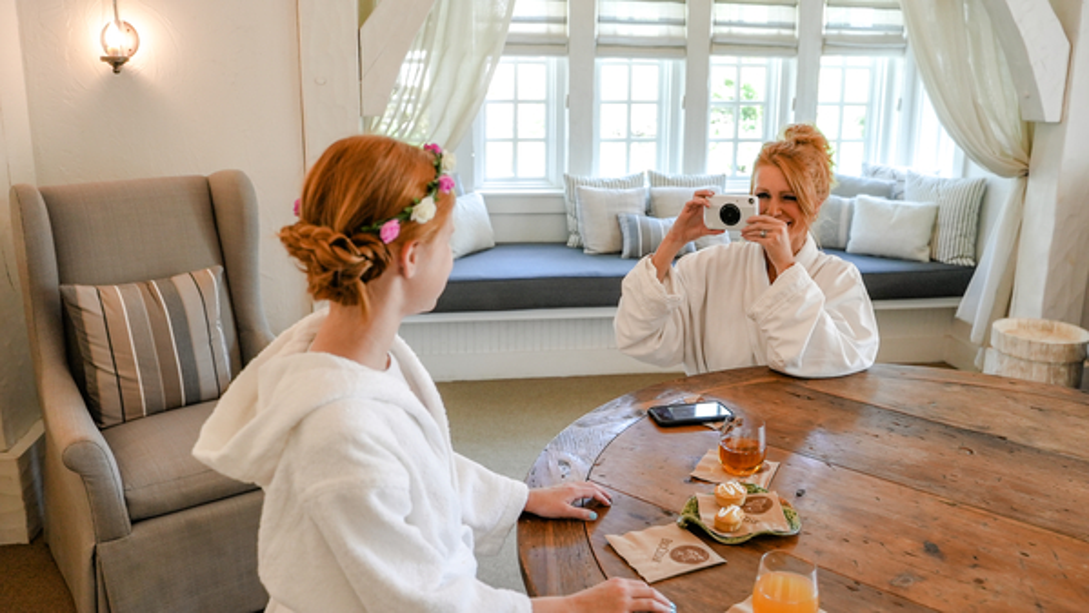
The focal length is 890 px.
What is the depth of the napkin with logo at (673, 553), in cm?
127.0
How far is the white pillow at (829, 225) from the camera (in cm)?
476.2
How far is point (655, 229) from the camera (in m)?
4.418
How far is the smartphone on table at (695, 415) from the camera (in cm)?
175.3
